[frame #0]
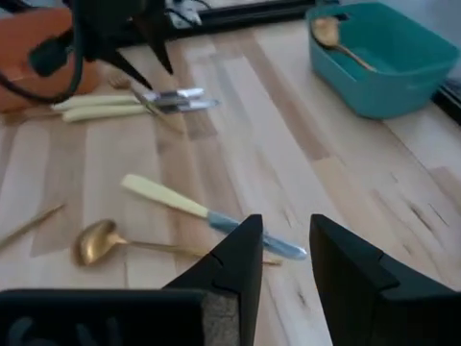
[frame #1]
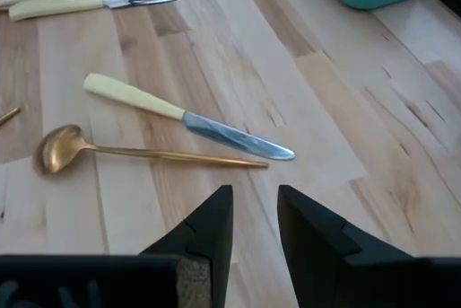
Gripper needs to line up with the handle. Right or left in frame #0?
left

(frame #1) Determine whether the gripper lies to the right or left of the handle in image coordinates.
right

